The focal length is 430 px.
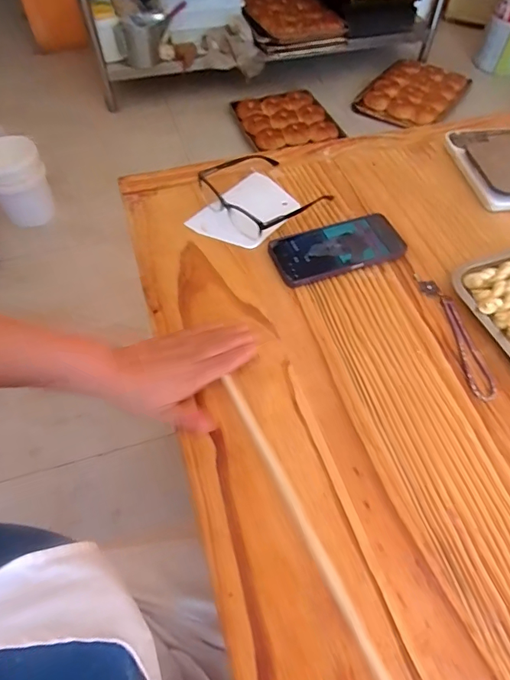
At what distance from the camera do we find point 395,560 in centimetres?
35.4

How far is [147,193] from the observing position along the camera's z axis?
618 mm

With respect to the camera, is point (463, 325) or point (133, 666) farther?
point (463, 325)

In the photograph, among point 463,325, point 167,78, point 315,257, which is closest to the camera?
point 463,325

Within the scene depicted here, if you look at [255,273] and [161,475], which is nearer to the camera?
[255,273]

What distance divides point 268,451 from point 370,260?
267mm

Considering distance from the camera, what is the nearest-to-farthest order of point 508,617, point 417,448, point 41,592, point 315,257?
point 41,592
point 508,617
point 417,448
point 315,257

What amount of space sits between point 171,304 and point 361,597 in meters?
0.343

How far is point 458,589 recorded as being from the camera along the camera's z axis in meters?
0.342

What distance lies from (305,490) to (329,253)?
0.284 m

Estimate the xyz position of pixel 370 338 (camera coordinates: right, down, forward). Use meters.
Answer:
(0.127, -0.002, 0.477)

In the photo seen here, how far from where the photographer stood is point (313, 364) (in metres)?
0.454

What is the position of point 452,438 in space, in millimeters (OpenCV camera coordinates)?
(188, 94, 413)

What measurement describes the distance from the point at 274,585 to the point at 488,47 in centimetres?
228.3

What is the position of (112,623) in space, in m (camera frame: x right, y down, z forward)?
(-0.084, 0.168, 0.256)

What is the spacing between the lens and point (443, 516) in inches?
14.69

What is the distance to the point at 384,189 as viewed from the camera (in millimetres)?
613

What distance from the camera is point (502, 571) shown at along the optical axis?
0.349 m

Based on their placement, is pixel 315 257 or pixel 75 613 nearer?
pixel 75 613

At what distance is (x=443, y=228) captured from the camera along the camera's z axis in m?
0.573

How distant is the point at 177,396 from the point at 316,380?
141mm

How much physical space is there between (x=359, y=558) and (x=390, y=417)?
13.4 centimetres

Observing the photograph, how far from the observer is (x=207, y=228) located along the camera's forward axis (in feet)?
1.858
